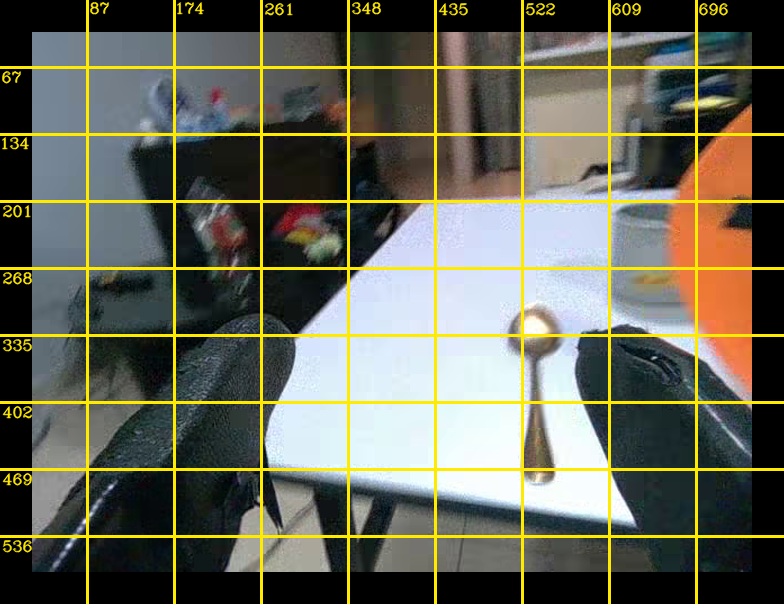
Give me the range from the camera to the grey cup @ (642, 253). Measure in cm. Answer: Around 38.1 centimetres
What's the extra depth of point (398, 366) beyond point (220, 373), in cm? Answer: Around 31.6 centimetres
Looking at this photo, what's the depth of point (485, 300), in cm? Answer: Around 46.7 centimetres
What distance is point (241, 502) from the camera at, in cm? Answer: Around 7.2 centimetres
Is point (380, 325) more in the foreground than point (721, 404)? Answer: Nope
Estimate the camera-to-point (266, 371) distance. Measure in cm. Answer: Around 8.7 centimetres
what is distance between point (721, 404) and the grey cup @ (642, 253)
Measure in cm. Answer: Around 35.8 centimetres
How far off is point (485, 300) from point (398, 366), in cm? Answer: Around 13.3 centimetres
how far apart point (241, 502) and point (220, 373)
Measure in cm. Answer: Around 2.1 centimetres
